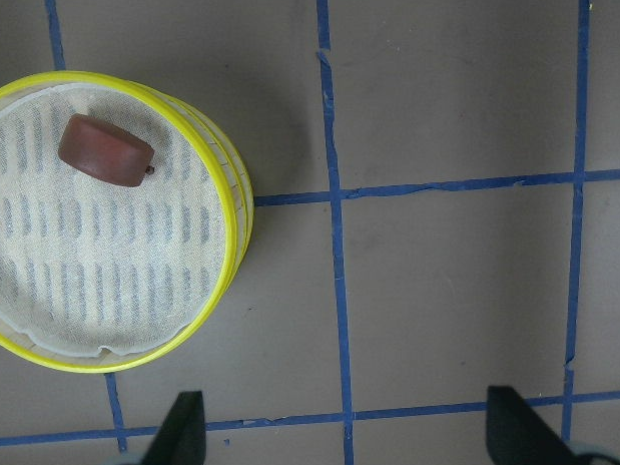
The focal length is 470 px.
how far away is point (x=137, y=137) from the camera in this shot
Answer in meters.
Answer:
0.351 m
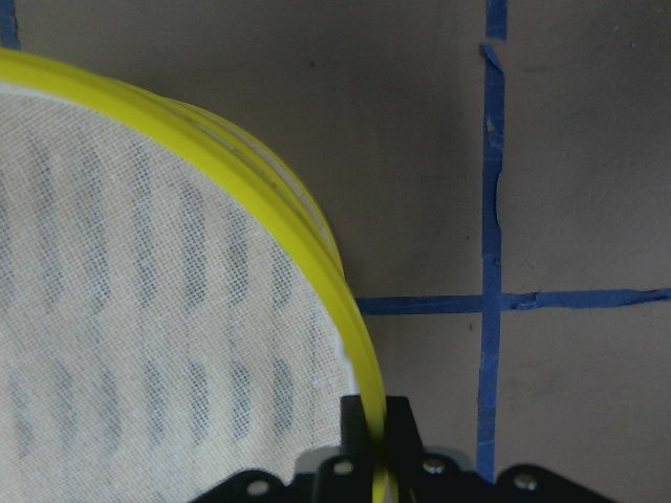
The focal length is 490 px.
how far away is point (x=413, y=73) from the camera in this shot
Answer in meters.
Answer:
0.242 m
